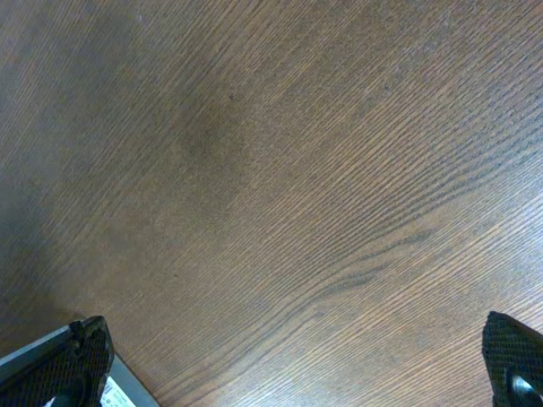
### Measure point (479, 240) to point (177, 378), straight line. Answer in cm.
27.0

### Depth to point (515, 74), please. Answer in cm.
20.4

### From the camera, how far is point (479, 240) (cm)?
22.7

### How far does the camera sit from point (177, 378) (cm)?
32.6

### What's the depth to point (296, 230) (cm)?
26.4

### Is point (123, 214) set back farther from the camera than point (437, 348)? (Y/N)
Y.

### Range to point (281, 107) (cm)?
25.1

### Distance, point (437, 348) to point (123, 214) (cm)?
26.2

